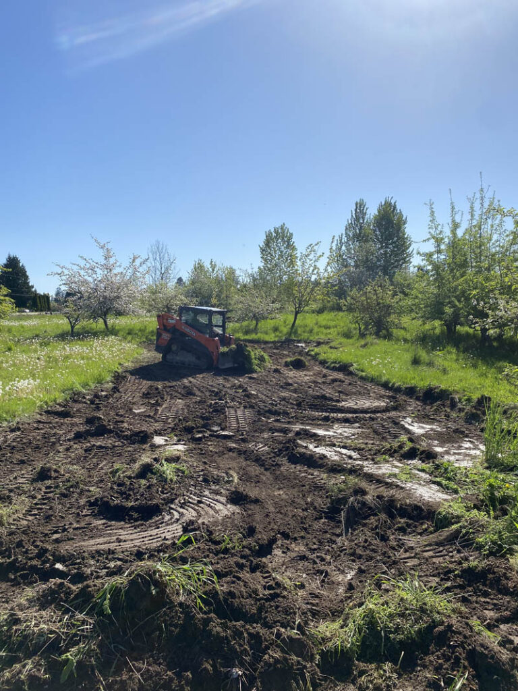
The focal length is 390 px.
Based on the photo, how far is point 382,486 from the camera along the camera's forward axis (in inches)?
194

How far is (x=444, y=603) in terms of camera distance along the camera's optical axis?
2916 mm

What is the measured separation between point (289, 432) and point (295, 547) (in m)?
3.41

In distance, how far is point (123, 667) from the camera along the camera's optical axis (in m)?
2.50

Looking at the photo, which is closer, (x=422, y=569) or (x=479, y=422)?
(x=422, y=569)

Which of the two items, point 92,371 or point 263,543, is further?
point 92,371

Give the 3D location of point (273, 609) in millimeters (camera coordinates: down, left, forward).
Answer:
(1981, -109, 2955)

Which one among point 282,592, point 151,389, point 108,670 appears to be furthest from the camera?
point 151,389

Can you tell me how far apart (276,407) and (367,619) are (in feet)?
19.9

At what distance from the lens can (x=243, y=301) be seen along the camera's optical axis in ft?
81.9

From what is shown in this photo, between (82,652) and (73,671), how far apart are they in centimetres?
11

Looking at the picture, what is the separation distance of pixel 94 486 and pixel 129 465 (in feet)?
2.22

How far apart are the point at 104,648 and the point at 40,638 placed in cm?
45

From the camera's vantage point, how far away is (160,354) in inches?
627

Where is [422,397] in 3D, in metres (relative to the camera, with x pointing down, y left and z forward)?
(1.24, -3.88, 9.32)

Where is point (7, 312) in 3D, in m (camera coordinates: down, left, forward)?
(-1.77, 13.58, 21.23)

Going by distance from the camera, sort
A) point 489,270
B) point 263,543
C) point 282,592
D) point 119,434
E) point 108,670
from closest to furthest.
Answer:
point 108,670
point 282,592
point 263,543
point 119,434
point 489,270

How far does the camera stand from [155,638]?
270 centimetres

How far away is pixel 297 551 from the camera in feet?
12.4

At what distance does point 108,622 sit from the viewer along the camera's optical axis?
276 cm

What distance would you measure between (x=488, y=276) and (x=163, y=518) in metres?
13.2

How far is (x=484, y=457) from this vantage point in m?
5.49

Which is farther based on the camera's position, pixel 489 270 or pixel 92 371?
pixel 489 270
